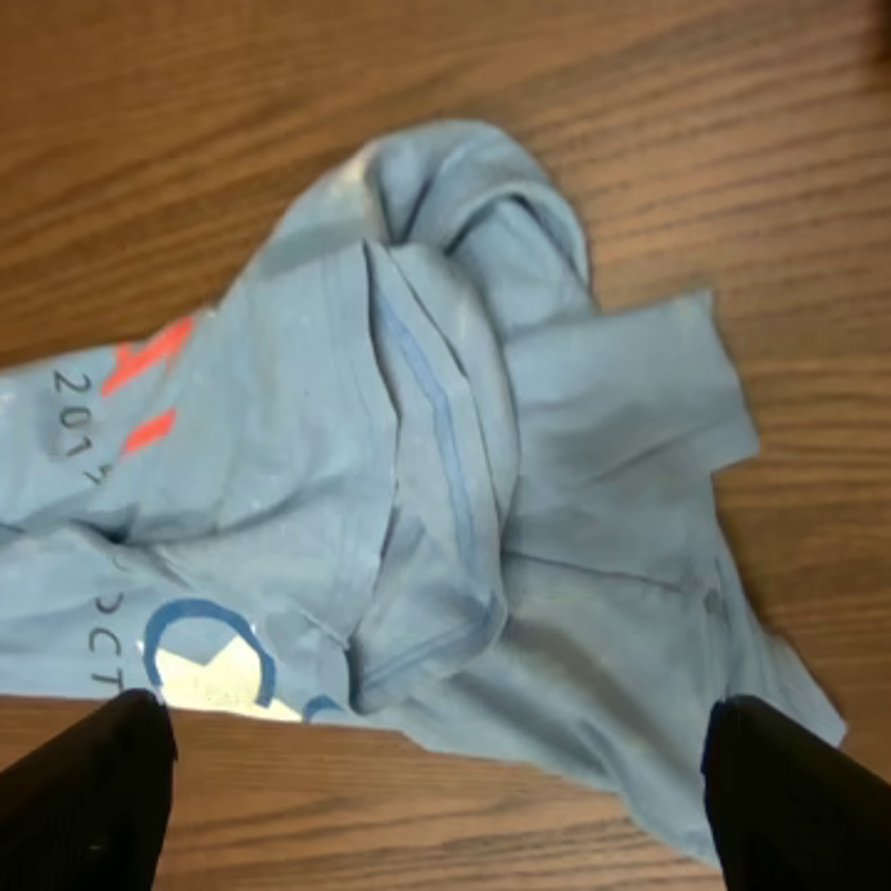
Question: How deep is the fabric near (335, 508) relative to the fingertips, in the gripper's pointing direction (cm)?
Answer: Roughly 17.8 cm ahead of the tips.

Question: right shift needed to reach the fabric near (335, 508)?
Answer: nope

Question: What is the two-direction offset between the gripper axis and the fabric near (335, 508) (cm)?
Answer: Move the gripper 3.7 cm left and 6.9 cm down.

